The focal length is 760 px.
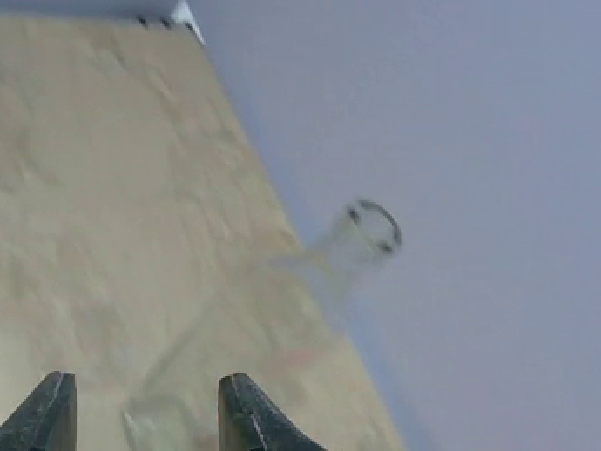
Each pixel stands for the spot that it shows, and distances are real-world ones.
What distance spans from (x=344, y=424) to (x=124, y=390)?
0.632 ft

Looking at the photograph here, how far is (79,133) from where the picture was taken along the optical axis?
0.667 meters

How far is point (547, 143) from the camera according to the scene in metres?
0.561

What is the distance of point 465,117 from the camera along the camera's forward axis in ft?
1.992

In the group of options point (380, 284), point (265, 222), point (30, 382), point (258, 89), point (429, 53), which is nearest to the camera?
point (30, 382)

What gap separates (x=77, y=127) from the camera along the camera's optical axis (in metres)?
0.669

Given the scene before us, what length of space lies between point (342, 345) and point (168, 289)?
0.170 meters

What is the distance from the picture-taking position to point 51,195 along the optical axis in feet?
1.992

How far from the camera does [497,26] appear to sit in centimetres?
58.6

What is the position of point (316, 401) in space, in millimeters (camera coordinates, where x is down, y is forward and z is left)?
(145, 626, -12)

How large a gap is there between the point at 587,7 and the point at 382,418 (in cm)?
34.0

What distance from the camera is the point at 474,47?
60.1 centimetres

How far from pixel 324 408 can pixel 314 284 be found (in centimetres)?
27.2

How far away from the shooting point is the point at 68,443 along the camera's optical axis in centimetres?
13.3

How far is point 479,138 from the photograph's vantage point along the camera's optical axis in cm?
59.9

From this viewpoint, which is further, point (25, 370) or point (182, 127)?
point (182, 127)

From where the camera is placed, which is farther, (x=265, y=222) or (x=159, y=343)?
(x=265, y=222)

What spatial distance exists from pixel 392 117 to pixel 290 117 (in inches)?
5.02

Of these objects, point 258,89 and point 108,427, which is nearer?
point 108,427

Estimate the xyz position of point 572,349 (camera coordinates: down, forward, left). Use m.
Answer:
(0.086, 0.551, -0.182)

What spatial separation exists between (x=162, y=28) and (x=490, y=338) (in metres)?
0.479

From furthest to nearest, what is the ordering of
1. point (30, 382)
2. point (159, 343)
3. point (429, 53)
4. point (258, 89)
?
point (258, 89), point (429, 53), point (159, 343), point (30, 382)

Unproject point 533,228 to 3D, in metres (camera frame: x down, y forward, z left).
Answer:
(0.005, 0.569, -0.159)
